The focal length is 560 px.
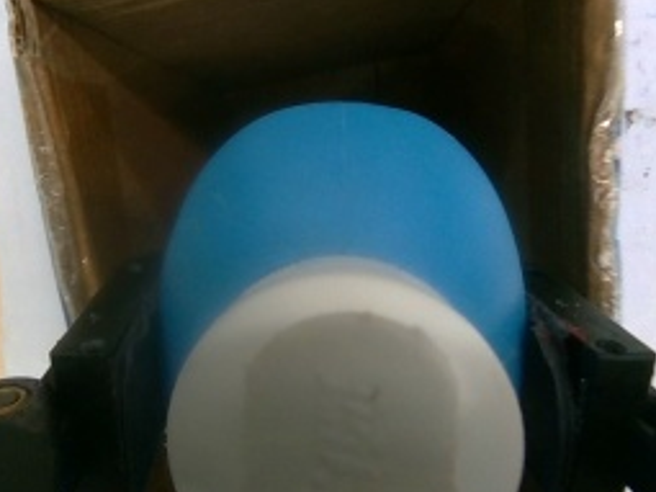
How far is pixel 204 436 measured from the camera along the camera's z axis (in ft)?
0.20

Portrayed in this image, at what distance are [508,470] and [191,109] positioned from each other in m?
0.16

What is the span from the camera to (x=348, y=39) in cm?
18.2

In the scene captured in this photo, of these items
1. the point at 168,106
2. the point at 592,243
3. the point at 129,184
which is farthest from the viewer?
the point at 168,106

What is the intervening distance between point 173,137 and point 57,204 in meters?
0.07

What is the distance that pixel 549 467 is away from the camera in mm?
79

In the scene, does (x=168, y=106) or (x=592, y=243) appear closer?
(x=592, y=243)

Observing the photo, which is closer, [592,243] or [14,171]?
[592,243]

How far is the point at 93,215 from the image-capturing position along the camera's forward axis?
0.364 feet

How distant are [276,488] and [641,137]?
24.7cm

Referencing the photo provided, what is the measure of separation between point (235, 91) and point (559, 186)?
171 millimetres

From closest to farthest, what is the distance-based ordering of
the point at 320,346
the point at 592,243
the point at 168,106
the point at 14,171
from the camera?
the point at 320,346 < the point at 592,243 < the point at 168,106 < the point at 14,171

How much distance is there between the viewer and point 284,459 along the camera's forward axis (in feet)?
0.20

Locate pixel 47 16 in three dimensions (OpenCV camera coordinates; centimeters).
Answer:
(-5.2, -4.2, 9.8)

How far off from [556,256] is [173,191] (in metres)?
0.11

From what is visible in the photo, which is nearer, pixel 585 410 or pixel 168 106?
pixel 585 410

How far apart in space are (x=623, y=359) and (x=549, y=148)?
4.5 cm

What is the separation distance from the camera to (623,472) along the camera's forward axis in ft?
0.25

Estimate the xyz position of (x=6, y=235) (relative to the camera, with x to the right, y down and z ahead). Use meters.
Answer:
(-0.173, -0.006, 0.284)

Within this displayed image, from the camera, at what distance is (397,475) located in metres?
0.06

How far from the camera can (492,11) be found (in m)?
0.14

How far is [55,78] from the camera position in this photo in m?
0.10

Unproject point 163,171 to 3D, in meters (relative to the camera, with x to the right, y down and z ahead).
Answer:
(-0.047, -0.021, 0.156)
